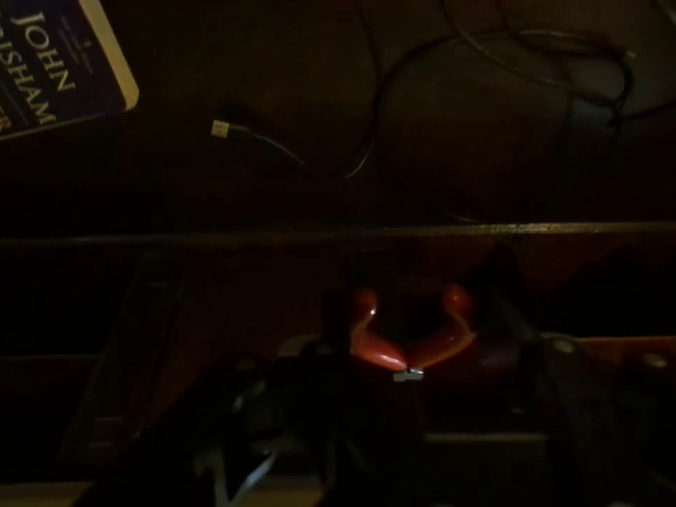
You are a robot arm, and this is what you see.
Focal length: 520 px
For this image, determine the depth of the point at (384, 160). [m] No need to be exact. Return JSON. Answer: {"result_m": 0.46}
For this image, determine the depth of the point at (154, 87). [m] No need to be exact. Return JSON. Answer: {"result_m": 0.42}
For this image, determine the depth of the point at (31, 356). [m] No need to be exact. Return JSON. Answer: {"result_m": 0.41}
For this image, determine the depth of the point at (202, 306). [m] No need to be exact. Return JSON. Answer: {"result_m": 0.45}
For this image, determine the depth of the point at (205, 172). [m] No need to be exact. Return JSON. Answer: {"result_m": 0.46}
For this image, determine the depth of the point at (10, 70). [m] No need to be exact. Return JSON. Answer: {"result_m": 0.37}
What depth does the camera see the point at (430, 129) at (m)? No need to be exact. Return JSON. Answer: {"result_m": 0.45}
